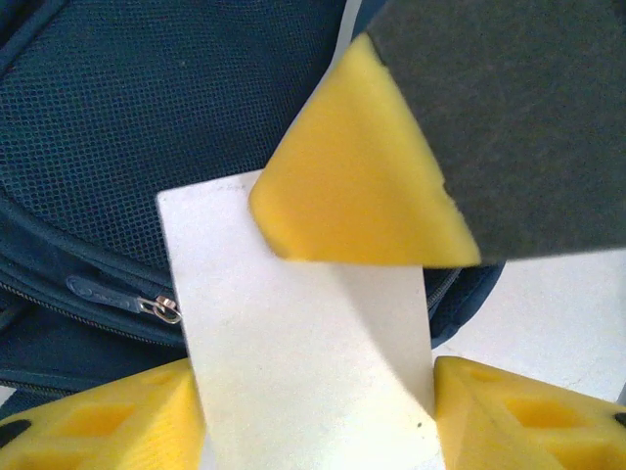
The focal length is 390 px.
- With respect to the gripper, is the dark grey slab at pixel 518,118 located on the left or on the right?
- right
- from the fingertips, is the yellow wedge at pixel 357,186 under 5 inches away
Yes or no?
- yes
